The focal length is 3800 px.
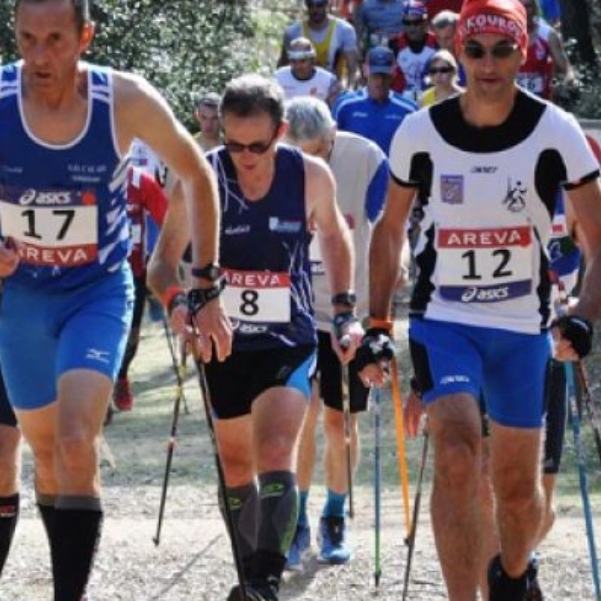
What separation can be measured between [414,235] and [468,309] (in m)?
16.2

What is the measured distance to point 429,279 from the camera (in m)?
13.1

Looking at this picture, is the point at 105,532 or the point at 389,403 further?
the point at 389,403

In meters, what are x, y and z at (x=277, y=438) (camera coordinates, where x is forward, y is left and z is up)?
(14.62, 0.09, -0.53)

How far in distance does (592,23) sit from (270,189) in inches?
1331

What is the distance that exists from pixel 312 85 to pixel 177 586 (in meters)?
15.6

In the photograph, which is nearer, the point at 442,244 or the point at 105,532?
the point at 442,244

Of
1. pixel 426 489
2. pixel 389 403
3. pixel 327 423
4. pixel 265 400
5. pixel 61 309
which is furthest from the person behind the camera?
pixel 389 403

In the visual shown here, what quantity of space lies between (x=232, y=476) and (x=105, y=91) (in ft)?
9.92

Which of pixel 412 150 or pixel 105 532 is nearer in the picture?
pixel 412 150

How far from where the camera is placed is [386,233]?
1331cm

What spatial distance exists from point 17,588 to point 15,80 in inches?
202

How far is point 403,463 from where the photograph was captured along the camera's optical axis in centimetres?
1762

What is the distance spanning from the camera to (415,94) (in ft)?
118

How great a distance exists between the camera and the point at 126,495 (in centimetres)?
2387

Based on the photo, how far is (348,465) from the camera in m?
18.5

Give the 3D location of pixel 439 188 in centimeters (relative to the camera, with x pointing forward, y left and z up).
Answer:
(1293, -47, 38)

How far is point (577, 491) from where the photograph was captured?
943 inches

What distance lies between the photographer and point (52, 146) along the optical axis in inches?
484

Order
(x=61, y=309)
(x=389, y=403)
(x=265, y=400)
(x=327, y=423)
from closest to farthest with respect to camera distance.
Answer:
(x=61, y=309)
(x=265, y=400)
(x=327, y=423)
(x=389, y=403)

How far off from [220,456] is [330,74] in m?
18.9

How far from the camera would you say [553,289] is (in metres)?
13.8

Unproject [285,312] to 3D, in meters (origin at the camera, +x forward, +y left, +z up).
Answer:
(15.14, 0.06, -0.05)
